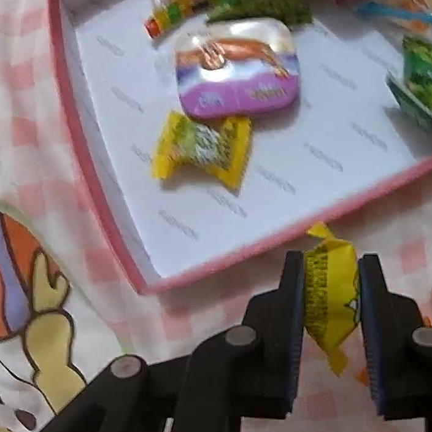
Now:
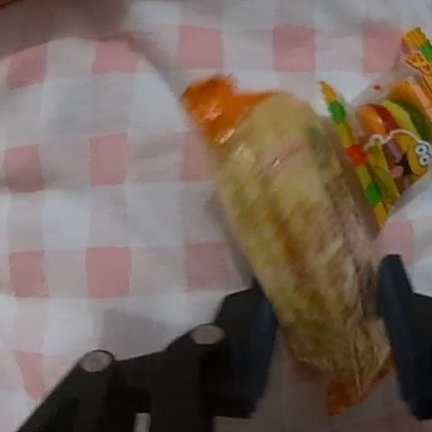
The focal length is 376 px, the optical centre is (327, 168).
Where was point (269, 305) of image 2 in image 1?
hidden
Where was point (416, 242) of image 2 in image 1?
out of view
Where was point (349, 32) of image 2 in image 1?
out of view
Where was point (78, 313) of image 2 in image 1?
[308, 426]
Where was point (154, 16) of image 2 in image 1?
hidden
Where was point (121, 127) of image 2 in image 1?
hidden
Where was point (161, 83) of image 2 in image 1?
hidden
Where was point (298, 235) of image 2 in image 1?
out of view
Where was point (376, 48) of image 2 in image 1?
out of view
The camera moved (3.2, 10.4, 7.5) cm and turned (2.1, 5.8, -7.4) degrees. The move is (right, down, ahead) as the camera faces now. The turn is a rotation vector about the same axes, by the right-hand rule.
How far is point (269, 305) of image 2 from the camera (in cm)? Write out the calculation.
Match in image 1: hidden, so can't triangulate
Depth ≈ 9.8 cm
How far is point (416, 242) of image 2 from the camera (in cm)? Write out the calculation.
Match in image 1: out of view, so can't triangulate
Depth ≈ 13.3 cm
